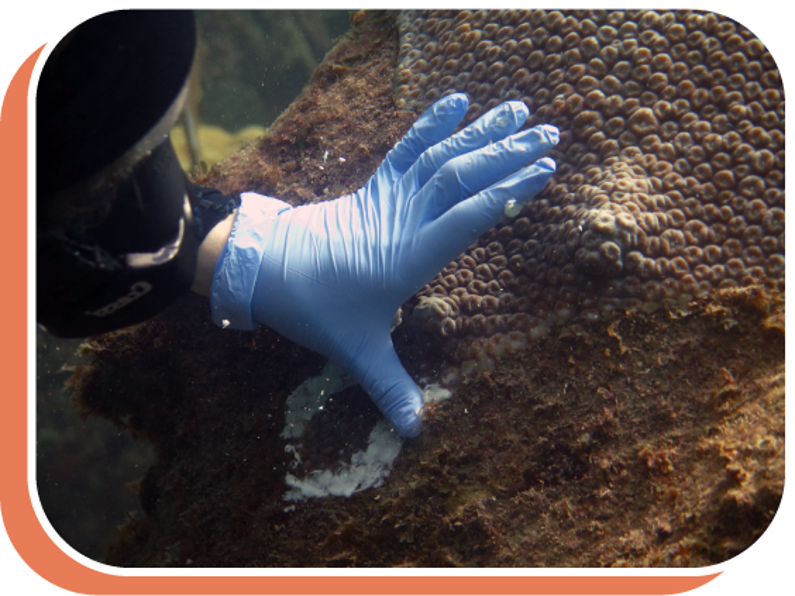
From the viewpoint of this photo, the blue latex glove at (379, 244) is 26.0 cm away.
